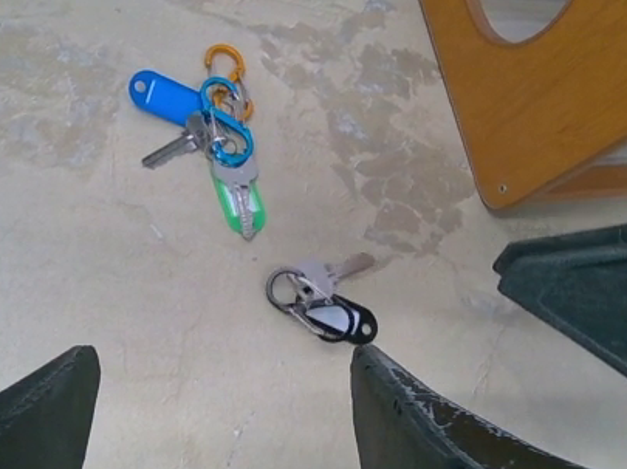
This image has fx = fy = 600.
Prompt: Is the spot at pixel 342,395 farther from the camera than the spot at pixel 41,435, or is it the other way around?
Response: The spot at pixel 342,395.

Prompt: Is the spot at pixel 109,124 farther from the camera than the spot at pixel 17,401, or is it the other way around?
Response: The spot at pixel 109,124.

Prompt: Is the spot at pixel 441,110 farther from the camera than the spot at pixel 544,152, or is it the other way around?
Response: The spot at pixel 441,110.

